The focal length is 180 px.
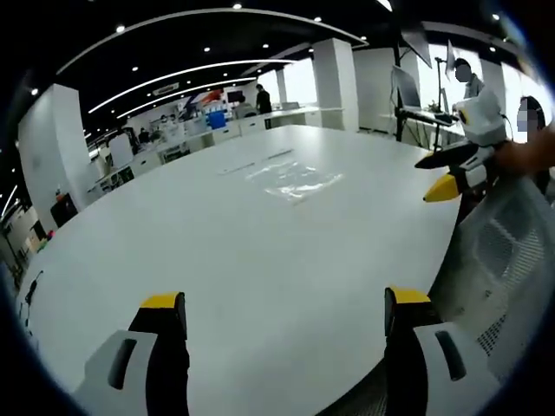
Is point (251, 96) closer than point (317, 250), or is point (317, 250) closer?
point (317, 250)

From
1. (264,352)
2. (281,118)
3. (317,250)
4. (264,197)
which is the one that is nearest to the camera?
(264,352)

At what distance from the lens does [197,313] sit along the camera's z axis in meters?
0.180

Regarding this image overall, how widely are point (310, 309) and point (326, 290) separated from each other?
0.031 meters

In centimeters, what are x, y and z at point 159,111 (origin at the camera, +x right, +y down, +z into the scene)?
(-389.6, -308.9, 420.6)

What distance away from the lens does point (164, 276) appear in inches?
9.12

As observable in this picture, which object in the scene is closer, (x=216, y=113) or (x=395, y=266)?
(x=395, y=266)

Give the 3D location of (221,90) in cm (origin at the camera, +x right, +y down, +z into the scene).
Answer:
(-205.2, -398.4, 498.5)

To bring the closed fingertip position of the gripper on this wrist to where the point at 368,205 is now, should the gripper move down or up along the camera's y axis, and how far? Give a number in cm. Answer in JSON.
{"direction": "up", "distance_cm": 5.7}

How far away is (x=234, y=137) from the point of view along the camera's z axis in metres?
2.349

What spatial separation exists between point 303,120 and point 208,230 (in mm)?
3471

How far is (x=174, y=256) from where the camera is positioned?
0.270 meters

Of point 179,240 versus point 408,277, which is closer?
point 408,277

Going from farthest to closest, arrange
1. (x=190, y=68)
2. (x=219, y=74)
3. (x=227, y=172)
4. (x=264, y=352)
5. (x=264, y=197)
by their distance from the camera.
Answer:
(x=219, y=74)
(x=190, y=68)
(x=227, y=172)
(x=264, y=197)
(x=264, y=352)

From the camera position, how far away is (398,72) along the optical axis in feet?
2.386

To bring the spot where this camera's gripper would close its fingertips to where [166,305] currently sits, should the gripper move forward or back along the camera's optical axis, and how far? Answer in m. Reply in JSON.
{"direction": "back", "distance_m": 0.051}

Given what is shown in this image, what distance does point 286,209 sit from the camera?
0.348 meters

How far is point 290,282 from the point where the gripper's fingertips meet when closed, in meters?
0.095

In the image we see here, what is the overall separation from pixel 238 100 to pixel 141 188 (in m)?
4.772

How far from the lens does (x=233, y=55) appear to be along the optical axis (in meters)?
3.864

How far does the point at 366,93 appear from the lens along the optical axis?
3.712 m

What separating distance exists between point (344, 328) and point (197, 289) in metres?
0.188

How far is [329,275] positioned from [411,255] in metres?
0.125

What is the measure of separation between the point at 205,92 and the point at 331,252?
21.467 feet

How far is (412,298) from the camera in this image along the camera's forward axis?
0.239 feet

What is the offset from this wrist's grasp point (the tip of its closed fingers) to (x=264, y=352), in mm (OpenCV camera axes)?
(-16, 89, 15)

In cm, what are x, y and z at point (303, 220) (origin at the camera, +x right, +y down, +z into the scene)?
(3.4, 1.9, 31.1)
